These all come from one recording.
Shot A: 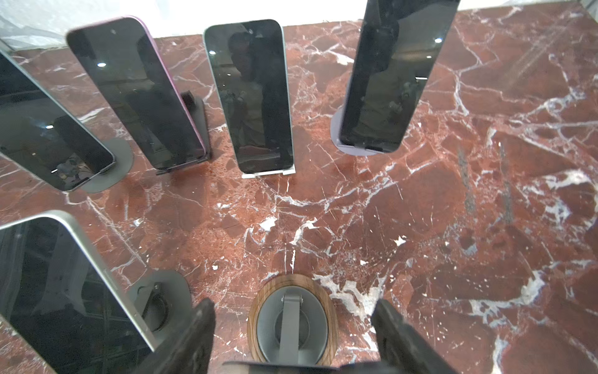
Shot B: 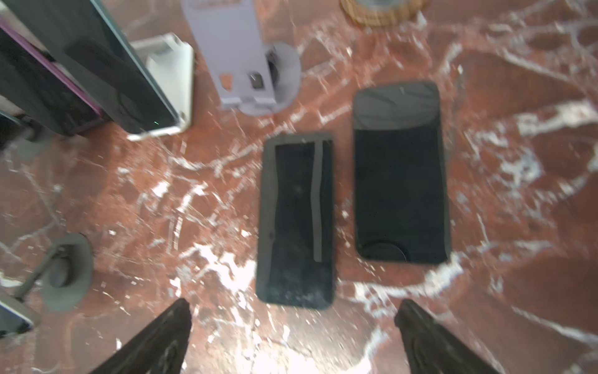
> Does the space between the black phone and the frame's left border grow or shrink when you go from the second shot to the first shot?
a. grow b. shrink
b
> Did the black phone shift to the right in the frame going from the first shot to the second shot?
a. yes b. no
a
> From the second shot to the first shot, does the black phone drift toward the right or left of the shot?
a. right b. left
b
